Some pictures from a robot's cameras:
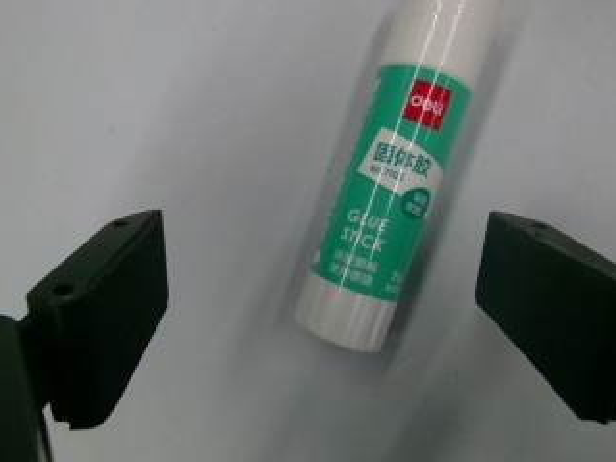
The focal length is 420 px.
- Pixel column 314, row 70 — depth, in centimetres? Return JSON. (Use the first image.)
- {"result_cm": 13.2}
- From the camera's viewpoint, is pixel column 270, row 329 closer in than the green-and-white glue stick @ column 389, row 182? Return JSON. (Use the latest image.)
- {"result": false}
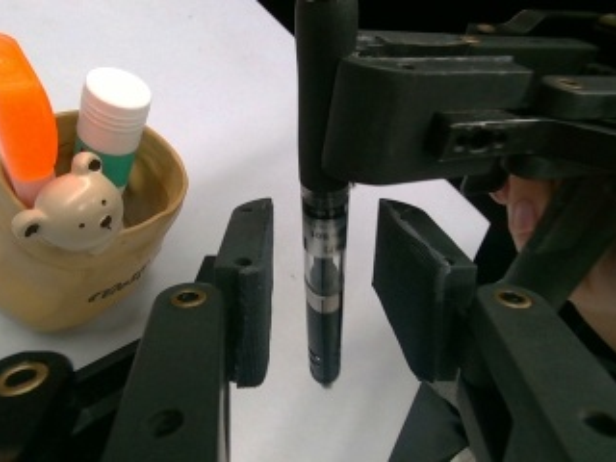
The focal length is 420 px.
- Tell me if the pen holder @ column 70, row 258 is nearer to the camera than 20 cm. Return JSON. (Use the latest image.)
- {"result": true}
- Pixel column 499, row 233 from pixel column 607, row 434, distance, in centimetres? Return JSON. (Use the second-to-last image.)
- {"result_cm": 7.0}
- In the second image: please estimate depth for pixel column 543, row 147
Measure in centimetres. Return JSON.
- {"result_cm": 8.7}
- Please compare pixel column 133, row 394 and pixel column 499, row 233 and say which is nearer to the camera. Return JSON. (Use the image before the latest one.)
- {"result": "pixel column 499, row 233"}
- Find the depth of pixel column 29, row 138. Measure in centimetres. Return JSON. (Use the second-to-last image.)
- {"result_cm": 15.2}
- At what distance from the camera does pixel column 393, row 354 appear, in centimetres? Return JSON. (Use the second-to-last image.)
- {"result_cm": 12.5}
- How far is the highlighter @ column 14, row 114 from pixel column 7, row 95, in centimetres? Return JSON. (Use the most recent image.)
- {"result_cm": 0.6}
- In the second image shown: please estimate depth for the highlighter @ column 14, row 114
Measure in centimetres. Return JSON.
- {"result_cm": 11.5}
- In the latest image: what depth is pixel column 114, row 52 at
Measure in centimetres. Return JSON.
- {"result_cm": 32.7}
